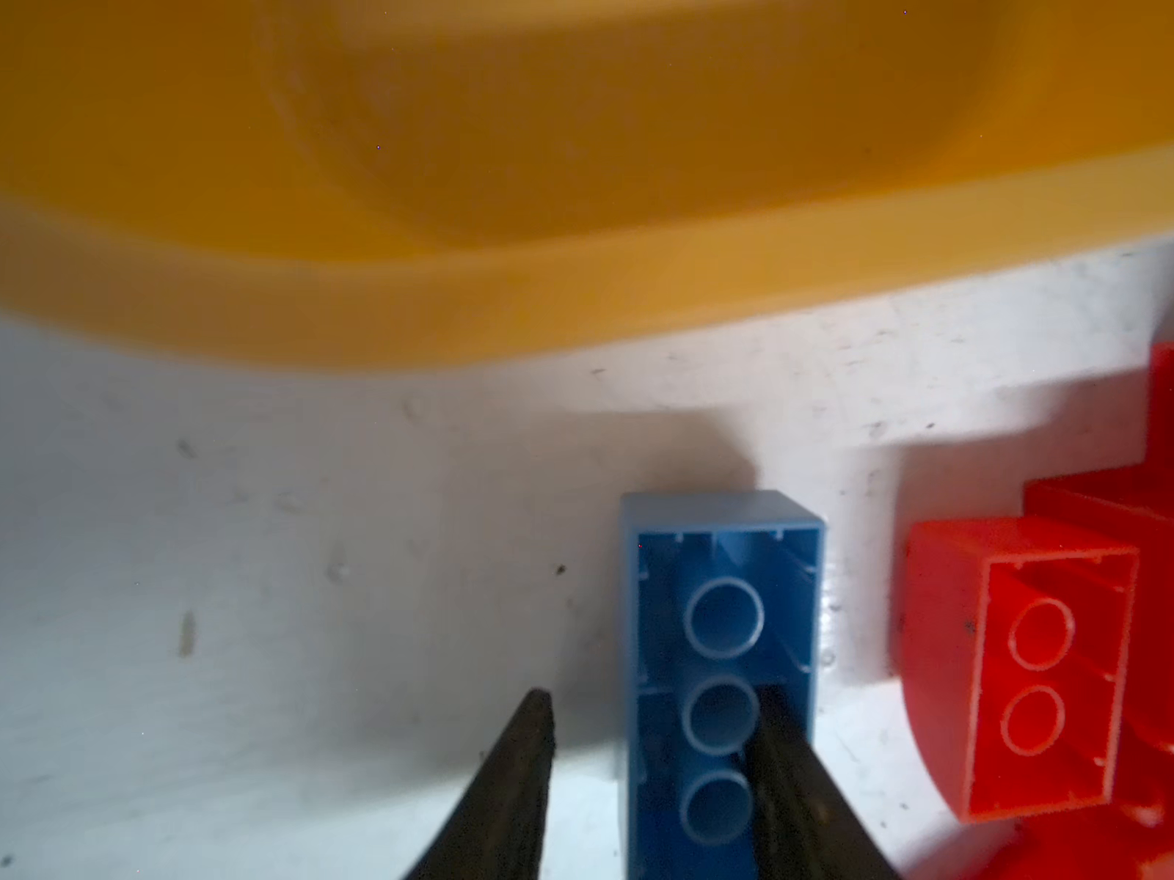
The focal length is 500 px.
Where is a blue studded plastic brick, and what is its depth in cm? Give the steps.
Pixel: (723, 554)
Edge pixels: (626, 686), (815, 685)
Size in pixels = √((815 − 626)² + (686 − 685)²) = 189 px
Actual size ≈ 3.2 cm
Depth = focal length × actual size ÷ size in pixels = 500 × 3.2 ÷ 189 = 8.5 cm
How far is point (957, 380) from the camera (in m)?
0.106
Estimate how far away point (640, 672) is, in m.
0.085
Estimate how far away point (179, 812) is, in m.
0.094
